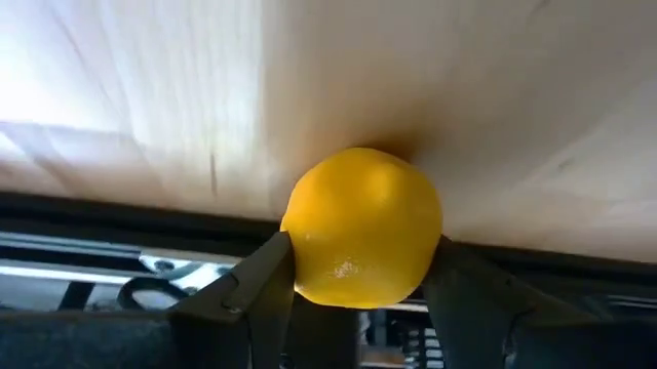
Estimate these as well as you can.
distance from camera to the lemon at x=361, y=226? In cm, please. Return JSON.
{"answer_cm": 8.8}
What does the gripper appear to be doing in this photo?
It appears to be grasping or holding a rounded yellow object near a wooden surface.
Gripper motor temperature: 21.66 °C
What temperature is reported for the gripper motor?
The gripper motor temperature is 21.66 °C.
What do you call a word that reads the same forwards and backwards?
A palindrome
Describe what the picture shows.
A rounded yellow-orange object sits between dark gripper fingers in front of a pale wooden surface, with metallic and dark items visible at the bottom.
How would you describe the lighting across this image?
The lighting is uneven, with a bright glare at the upper left and darker areas along the bottom.
